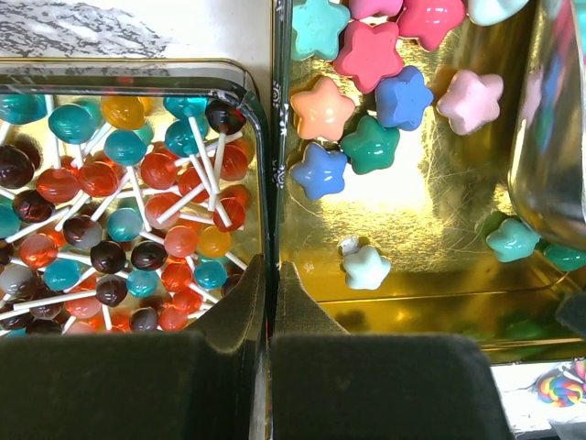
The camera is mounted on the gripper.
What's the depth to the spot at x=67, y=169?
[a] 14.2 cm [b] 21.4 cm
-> a
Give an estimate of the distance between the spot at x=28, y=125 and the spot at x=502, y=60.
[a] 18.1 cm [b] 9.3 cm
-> a
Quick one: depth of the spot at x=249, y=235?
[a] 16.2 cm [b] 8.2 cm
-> a
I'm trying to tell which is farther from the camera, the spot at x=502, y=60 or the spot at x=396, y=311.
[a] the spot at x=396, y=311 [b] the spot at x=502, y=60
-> a
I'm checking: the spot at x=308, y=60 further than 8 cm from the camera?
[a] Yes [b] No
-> a
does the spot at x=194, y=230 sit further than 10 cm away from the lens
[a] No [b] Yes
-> b
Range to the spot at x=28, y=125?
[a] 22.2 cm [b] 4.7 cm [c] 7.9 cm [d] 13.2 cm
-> d
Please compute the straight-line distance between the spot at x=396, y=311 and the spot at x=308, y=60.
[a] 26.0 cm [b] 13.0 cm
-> b
